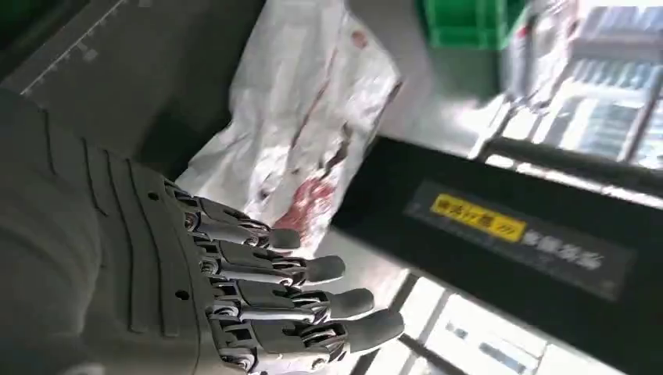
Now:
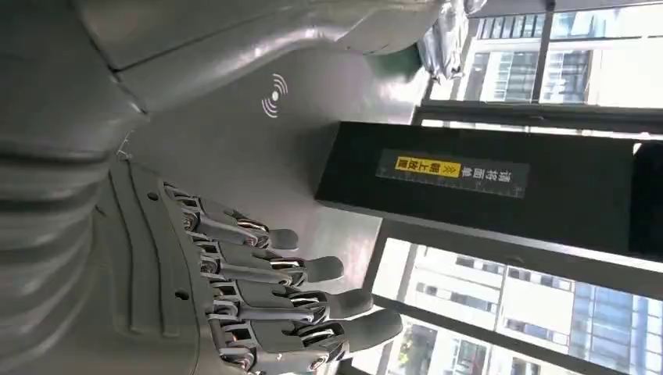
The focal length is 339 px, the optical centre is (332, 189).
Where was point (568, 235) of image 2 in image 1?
out of view
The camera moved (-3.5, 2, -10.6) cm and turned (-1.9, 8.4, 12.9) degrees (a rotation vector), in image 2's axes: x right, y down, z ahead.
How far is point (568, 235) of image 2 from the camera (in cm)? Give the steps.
In image 1: out of view, so can't triangulate
Estimated depth ≈ 36.5 cm
